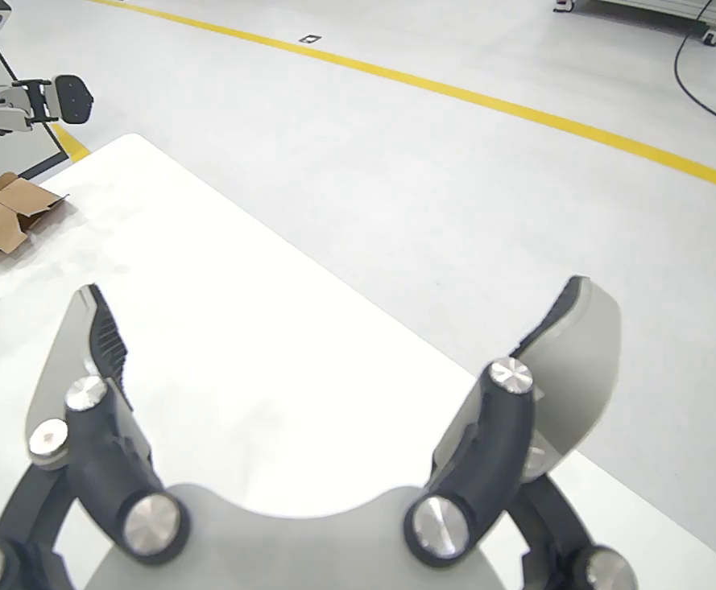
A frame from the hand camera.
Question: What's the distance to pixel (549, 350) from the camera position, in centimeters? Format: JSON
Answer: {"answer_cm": 8.5}

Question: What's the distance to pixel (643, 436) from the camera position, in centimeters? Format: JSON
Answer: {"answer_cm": 95.1}

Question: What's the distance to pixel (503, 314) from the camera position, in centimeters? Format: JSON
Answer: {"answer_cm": 115.4}

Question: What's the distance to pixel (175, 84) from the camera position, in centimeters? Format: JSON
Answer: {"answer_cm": 195.8}

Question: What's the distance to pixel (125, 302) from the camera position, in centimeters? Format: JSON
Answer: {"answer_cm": 47.0}

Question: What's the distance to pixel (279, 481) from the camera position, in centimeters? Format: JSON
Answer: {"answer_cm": 35.9}

